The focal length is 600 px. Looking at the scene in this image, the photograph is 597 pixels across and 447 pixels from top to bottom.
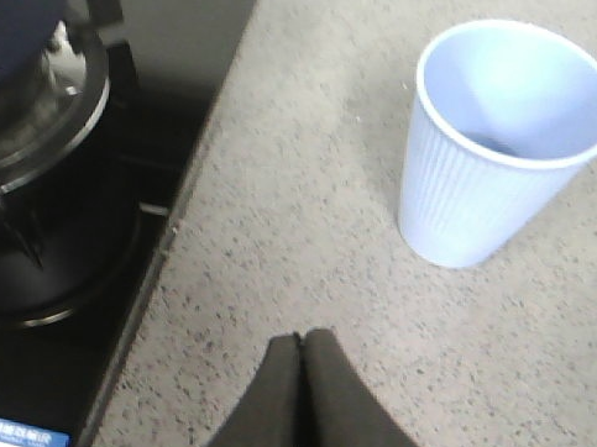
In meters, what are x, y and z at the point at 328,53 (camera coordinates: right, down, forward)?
(0.020, -0.116, 0.411)

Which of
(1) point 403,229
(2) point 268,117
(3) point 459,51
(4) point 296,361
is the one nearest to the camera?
(4) point 296,361

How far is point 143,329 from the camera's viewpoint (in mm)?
296

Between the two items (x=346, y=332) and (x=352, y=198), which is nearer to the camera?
(x=346, y=332)

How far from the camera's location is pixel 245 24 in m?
0.412

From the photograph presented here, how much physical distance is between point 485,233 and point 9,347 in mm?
226

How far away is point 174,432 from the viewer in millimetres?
271

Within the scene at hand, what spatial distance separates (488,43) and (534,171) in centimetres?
7.6

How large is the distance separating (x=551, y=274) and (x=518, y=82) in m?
0.108

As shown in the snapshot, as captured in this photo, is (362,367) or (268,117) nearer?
(362,367)

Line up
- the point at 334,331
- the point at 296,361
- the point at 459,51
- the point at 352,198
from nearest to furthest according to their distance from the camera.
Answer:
the point at 296,361
the point at 459,51
the point at 334,331
the point at 352,198

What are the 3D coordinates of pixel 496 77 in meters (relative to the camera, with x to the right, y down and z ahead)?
(0.094, -0.070, 0.286)

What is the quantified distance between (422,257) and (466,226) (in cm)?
5.1

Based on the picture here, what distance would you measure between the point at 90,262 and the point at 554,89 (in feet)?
0.778

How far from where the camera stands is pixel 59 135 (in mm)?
341

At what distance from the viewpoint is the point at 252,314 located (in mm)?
303

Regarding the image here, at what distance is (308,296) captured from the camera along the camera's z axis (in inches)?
12.23

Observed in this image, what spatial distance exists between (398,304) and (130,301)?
0.440 ft

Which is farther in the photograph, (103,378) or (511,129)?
(511,129)

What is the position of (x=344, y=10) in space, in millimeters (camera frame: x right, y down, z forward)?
(33, -154, 436)

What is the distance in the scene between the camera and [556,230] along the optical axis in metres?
0.341

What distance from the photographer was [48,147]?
336mm

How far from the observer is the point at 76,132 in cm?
34.4
